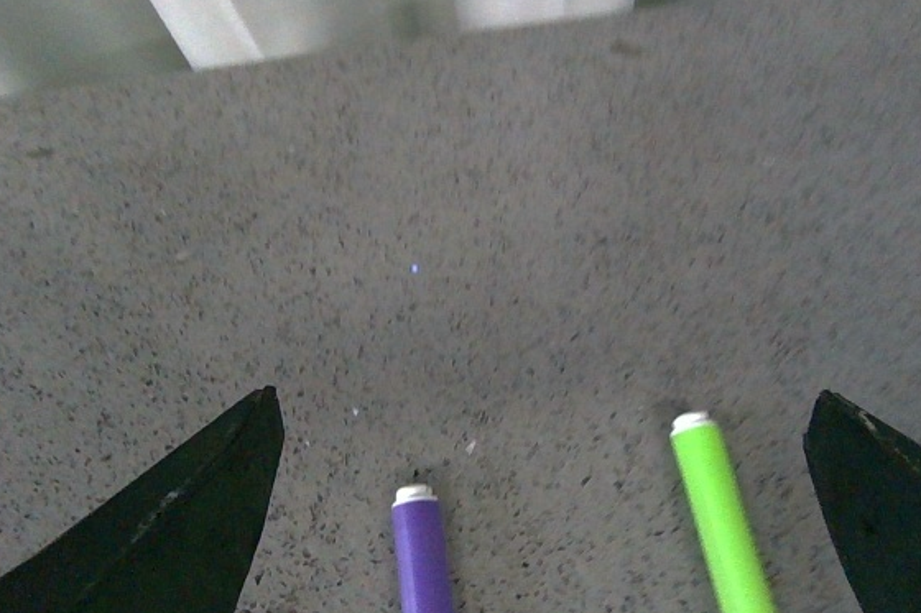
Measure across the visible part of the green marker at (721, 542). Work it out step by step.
Real span ≈ 1.5 cm
Edge pixels: (703, 548), (750, 534)
Apparent span = sqrt((750 - 703)^2 + (548 - 534)^2) = 49 px
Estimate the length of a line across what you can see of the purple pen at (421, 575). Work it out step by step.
Real span ≈ 1.5 cm
Edge pixels: (400, 578), (447, 573)
Apparent span = sqrt((447 - 400)^2 + (578 - 573)^2) = 47 px
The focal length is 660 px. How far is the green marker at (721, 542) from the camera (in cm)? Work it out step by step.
Distance from the camera = focal length * real span / apparent span = 660 * 1.5 / 49 = 20.2 cm
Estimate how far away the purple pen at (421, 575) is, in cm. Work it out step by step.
Distance from the camera = focal length * real span / apparent span = 660 * 1.5 / 47 = 21.1 cm
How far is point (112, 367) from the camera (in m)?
0.25
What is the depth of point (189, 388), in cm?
24.6
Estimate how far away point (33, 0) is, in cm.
32.8
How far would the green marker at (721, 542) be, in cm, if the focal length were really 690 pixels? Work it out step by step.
Distance from the camera = focal length * real span / apparent span = 690 * 1.5 / 49 = 21.1 cm
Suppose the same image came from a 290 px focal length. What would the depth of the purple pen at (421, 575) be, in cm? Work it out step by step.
Distance from the camera = focal length * real span / apparent span = 290 * 1.5 / 47 = 9.3 cm
